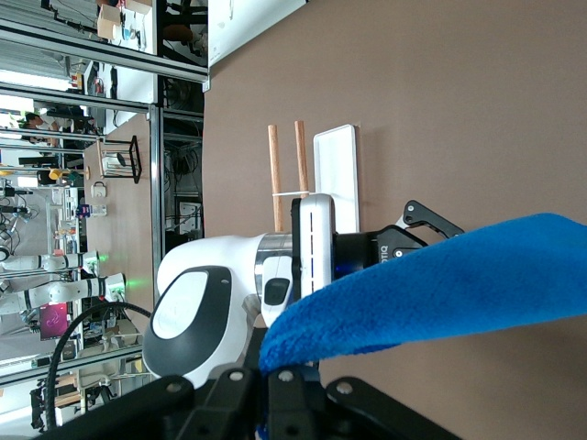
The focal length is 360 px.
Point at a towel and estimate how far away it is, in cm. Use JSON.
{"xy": [508, 274], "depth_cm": 13.6}
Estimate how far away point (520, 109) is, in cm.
43.1
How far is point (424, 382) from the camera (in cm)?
54.8
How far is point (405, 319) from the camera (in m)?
0.127
